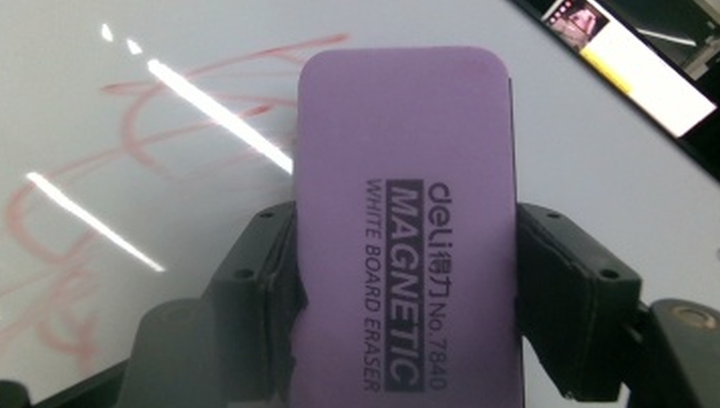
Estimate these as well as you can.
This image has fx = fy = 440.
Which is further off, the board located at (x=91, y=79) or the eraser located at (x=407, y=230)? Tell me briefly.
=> The board is the farther one.
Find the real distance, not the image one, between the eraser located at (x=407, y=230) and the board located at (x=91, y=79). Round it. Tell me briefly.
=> 10cm or so.
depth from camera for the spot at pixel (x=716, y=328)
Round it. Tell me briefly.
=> Roughly 6cm from the viewpoint.
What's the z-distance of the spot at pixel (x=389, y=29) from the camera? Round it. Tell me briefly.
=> It's 14cm away.
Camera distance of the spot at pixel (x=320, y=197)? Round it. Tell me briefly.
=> Roughly 9cm.
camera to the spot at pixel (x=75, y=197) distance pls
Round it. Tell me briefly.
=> It's about 12cm away.
